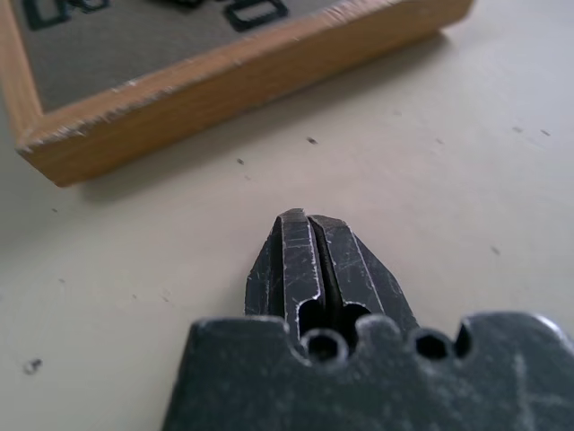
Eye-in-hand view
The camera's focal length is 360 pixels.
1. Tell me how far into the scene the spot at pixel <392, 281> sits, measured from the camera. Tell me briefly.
The range from the camera to the spot at pixel <392, 281> is 6.9 cm.
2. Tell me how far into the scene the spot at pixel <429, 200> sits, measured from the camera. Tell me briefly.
The range from the camera to the spot at pixel <429, 200> is 11.8 cm.
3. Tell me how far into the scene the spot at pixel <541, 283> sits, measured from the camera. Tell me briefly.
The range from the camera to the spot at pixel <541, 283> is 10.4 cm.
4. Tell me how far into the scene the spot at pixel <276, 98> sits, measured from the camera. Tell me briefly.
The range from the camera to the spot at pixel <276, 98> is 13.8 cm.
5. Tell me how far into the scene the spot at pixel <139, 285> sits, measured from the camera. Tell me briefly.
The range from the camera to the spot at pixel <139, 285> is 10.7 cm.
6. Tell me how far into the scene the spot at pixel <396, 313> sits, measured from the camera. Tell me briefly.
The range from the camera to the spot at pixel <396, 313> is 6.2 cm.
